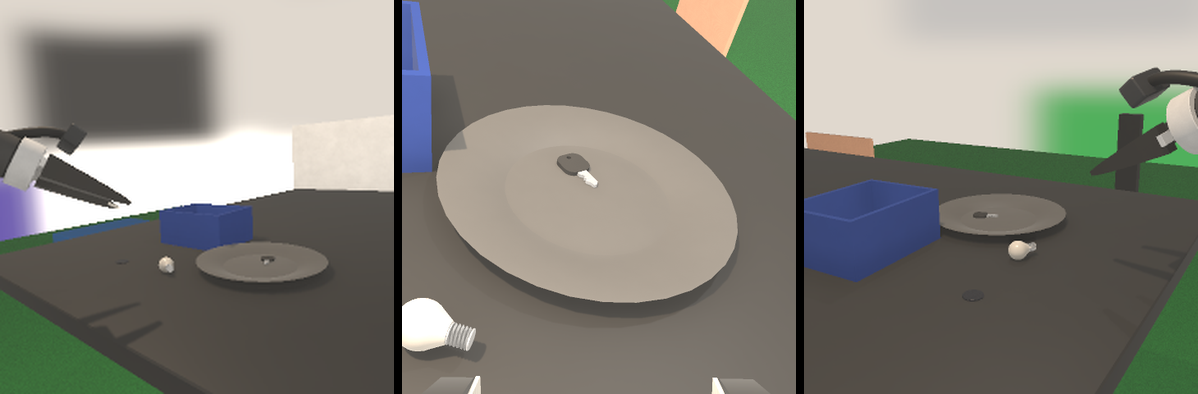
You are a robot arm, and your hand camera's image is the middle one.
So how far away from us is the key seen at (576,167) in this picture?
The camera is separated from the key seen at (576,167) by 37.8 centimeters.
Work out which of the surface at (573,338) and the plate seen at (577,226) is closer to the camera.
Of the surface at (573,338) and the plate seen at (577,226), the shallower in depth is the surface at (573,338).
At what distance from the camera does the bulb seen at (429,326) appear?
In this image, the depth of the bulb seen at (429,326) is roughly 22.3 centimeters.
